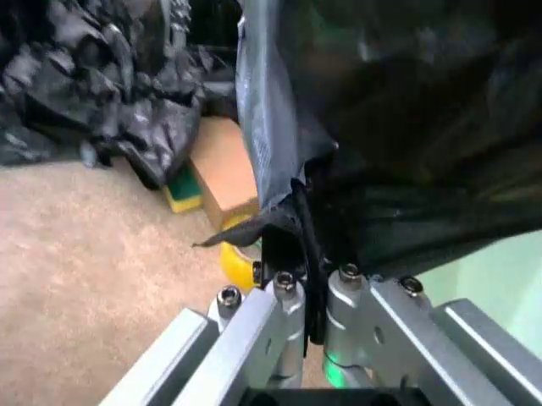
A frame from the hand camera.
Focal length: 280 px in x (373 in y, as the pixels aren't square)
The distance from the camera to the spot at pixel <156, 164> is 55.7 centimeters.
Measured in 3D, the distance from the spot at pixel <105, 112> to the spot at pixel <228, 250> is 35.6 centimeters.
In this image, the depth of the spot at pixel <100, 99> is roughly 59.2 centimeters.
The real-world distance between the spot at pixel <75, 117> and the spot at pixel <100, 99> is approximately 5.7 centimeters.
From the viewpoint of this photo, the spot at pixel <75, 117> is 57.7 centimeters away.
The spot at pixel <102, 104> lies at roughly 59.3 centimeters from the camera.
The spot at pixel <228, 250> appears at a camera distance of 52.2 centimeters.
